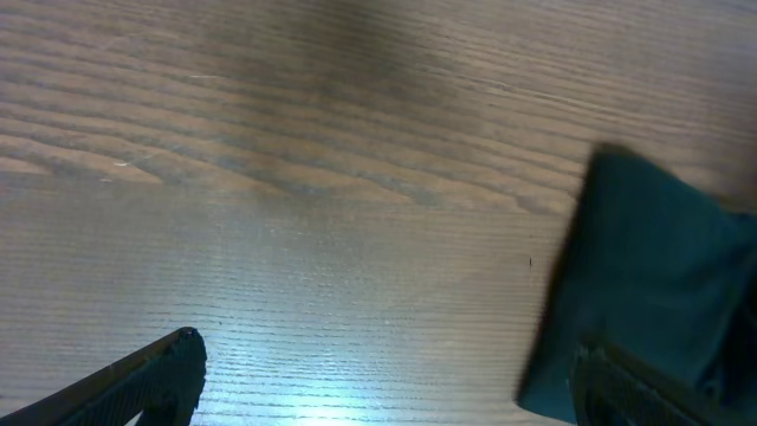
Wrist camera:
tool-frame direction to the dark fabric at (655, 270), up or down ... down
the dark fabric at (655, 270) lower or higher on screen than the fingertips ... higher
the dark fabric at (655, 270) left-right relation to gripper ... right
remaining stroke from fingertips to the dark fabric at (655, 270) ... 18.4 cm
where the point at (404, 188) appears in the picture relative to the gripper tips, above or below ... above
